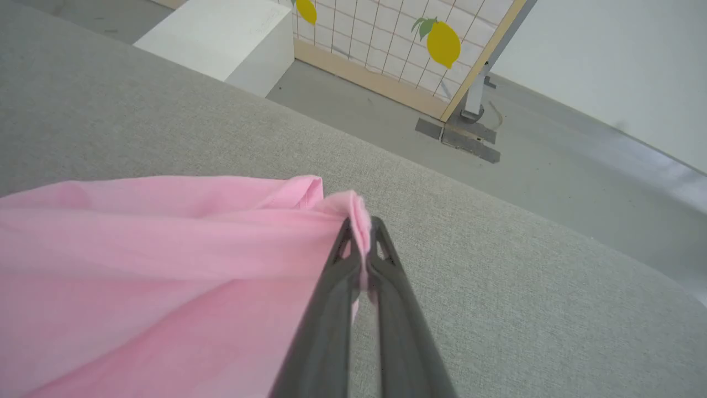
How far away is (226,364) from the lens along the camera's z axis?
15.3 centimetres

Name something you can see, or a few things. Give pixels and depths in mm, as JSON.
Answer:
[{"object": "yellow lemon", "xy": [444, 42], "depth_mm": 597}, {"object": "wood-framed gridded screen", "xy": [387, 33], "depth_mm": 630}, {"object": "grey floor", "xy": [552, 155], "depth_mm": 804}, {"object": "pink shorts", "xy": [166, 265], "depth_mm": 156}, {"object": "white box", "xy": [221, 33], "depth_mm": 598}]

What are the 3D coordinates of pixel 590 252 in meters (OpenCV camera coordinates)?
(0.237, 0.054, 0.267)

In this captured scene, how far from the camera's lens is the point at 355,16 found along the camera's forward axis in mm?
626

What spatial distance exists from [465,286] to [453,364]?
57 mm

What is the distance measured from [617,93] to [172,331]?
3.250 ft

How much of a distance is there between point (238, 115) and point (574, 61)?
31.34 inches

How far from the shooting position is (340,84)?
0.792m

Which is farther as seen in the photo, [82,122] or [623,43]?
[623,43]

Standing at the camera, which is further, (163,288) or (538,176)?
(538,176)

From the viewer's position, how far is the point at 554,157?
0.802 meters

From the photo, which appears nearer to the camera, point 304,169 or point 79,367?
point 79,367

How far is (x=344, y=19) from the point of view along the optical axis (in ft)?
2.104

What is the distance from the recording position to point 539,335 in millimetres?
212

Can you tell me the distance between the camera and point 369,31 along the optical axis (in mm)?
643

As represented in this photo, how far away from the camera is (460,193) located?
0.883ft

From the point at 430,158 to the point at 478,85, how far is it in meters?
0.249

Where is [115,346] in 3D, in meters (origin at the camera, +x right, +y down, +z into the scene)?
(-0.132, 0.081, 0.144)
